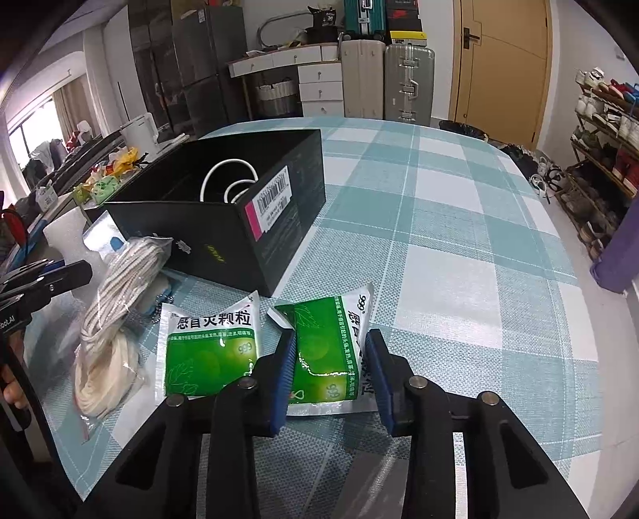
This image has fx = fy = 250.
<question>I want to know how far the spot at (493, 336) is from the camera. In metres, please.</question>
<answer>0.131 metres, roughly.</answer>
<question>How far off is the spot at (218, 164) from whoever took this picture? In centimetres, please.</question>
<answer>Somewhere near 18.3 centimetres.</answer>
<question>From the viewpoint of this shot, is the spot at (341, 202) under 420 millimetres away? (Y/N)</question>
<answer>Y</answer>
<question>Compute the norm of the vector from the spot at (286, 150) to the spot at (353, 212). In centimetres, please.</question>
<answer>Around 8.3 centimetres, point to point.</answer>
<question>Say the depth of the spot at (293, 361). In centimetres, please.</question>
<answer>I'd say 10.7 centimetres.</answer>
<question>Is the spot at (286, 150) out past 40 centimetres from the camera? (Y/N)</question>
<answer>N</answer>
